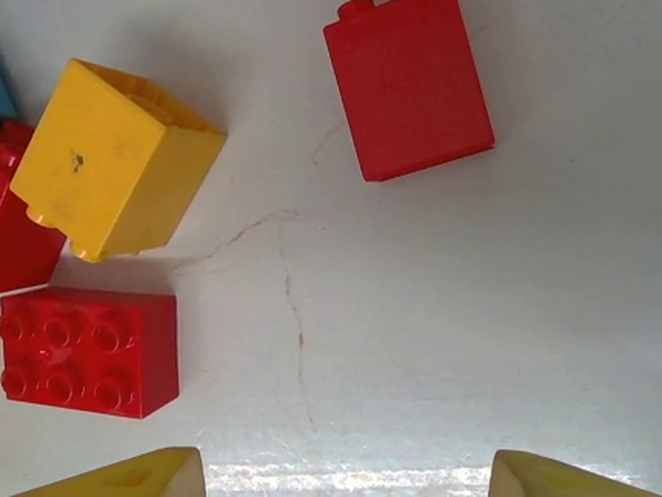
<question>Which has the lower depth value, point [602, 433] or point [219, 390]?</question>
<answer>Point [602, 433]</answer>
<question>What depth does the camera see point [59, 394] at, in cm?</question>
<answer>About 17.2 cm</answer>
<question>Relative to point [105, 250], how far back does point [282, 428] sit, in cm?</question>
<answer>About 2.3 cm</answer>
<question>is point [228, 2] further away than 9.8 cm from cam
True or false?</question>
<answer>True</answer>
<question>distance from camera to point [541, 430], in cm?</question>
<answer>About 15.3 cm</answer>
